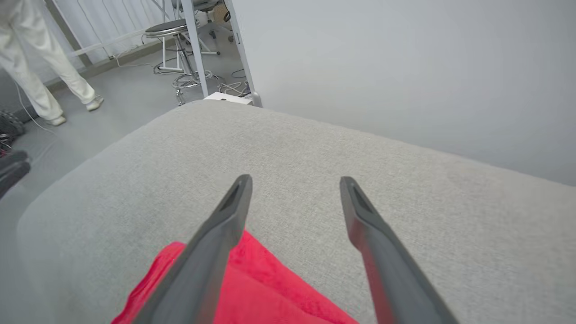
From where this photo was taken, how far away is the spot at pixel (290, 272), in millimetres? Its depth is about 232 mm.
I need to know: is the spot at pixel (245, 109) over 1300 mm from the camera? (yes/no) no
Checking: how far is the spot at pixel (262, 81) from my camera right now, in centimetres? Approximately 82 cm.
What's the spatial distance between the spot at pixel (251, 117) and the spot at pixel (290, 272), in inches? About 14 in apart.
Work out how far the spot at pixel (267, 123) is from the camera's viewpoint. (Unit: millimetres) Looks like 478 mm.
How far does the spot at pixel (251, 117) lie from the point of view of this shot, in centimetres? Looks like 51 cm.
